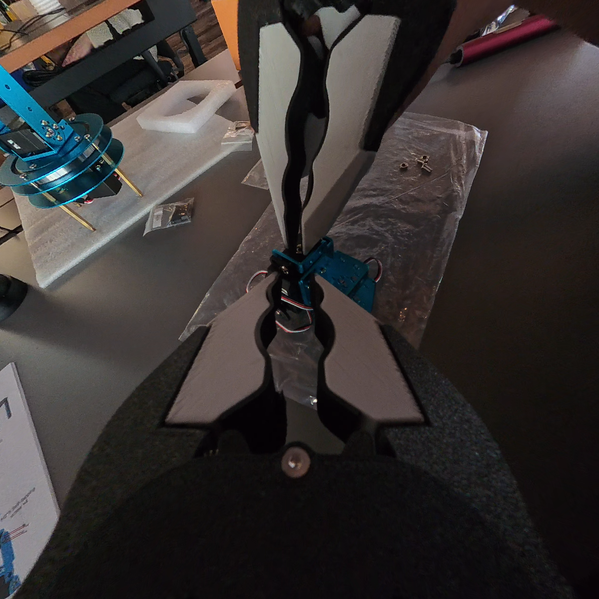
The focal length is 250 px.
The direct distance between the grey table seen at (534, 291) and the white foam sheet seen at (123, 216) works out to 40.9 centimetres.
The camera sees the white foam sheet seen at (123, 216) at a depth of 30.7 centimetres.
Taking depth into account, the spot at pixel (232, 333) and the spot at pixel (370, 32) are 12.3 centimetres apart.
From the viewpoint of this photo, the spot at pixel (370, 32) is 9.4 centimetres away.
